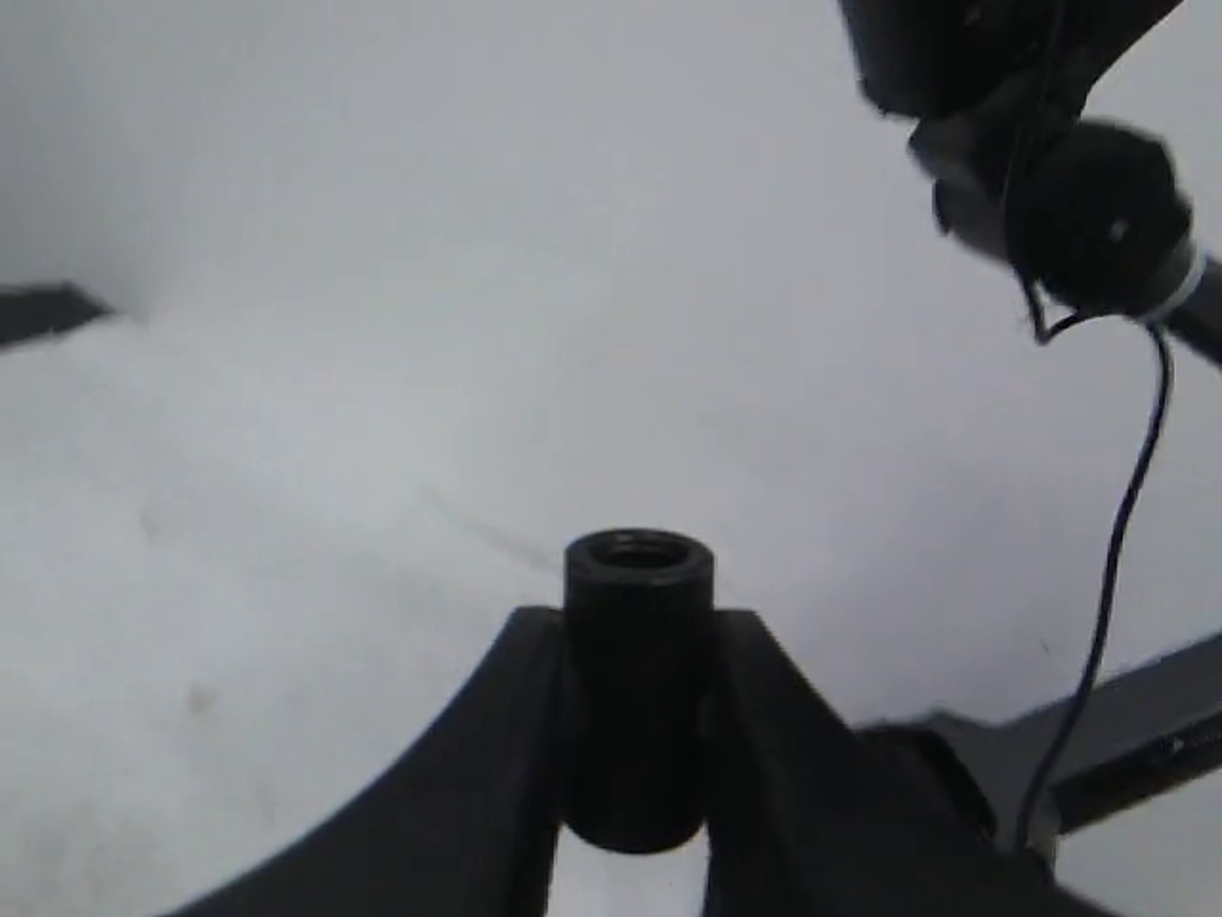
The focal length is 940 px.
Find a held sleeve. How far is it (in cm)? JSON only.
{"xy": [640, 717], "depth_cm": 10.3}
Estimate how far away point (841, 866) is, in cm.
6.7
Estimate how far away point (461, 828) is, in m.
0.070
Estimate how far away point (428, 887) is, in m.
0.062
